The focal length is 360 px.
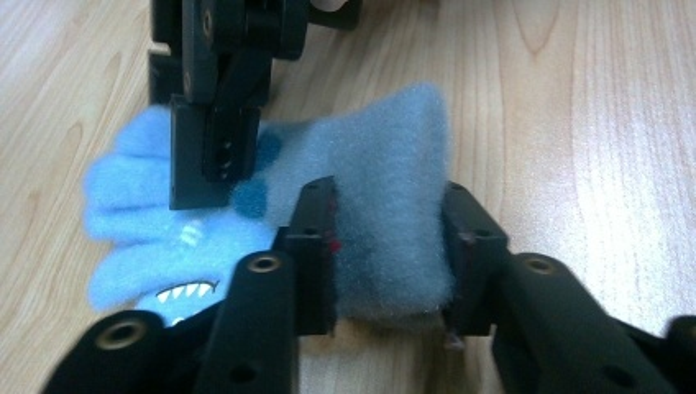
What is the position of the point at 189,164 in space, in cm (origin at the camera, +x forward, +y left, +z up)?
(9.2, 4.1, 0.8)

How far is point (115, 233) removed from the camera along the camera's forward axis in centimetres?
12.6

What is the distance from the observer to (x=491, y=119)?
0.123 metres

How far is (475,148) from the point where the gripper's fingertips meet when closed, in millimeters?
42

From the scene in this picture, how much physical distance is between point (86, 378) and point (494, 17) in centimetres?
16.6

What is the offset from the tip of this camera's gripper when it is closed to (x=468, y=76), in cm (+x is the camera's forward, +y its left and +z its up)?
(2.0, -3.6, 5.3)

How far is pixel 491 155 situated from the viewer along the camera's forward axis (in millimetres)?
117

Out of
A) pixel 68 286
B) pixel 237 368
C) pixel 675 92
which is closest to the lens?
pixel 237 368

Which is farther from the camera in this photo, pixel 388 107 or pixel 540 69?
pixel 540 69

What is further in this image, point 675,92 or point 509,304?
point 675,92

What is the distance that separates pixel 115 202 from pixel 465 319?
12.0 centimetres

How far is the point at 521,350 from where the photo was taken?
0.197 feet

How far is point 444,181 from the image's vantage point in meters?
0.090

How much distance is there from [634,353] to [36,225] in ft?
0.724

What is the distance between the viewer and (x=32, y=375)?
0.431 ft

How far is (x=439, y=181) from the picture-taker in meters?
0.088

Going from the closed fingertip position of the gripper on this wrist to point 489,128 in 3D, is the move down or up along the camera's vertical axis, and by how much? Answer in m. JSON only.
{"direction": "up", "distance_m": 0.031}

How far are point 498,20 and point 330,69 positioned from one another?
7.1 cm

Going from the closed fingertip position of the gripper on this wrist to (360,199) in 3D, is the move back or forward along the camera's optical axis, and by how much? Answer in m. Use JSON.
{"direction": "back", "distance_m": 0.024}

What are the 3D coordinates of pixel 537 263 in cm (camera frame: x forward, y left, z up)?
(7.0, -3.7, -1.3)

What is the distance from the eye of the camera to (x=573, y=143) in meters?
0.112

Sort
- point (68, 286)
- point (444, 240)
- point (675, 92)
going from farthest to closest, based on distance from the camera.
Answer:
point (68, 286) → point (675, 92) → point (444, 240)

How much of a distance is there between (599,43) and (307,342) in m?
0.141

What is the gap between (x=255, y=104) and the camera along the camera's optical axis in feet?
0.284

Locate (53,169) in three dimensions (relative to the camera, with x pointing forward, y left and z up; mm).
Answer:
(182, 152, 14)

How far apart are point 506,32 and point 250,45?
11.0 cm

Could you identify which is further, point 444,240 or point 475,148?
point 475,148
